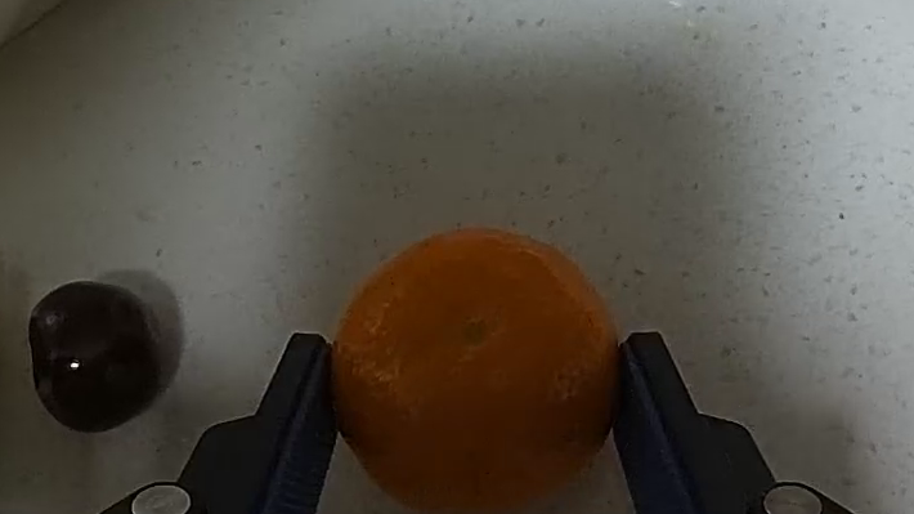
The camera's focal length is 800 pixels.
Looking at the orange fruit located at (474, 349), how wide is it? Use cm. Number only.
4.1
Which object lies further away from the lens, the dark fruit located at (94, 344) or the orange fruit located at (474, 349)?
dark fruit
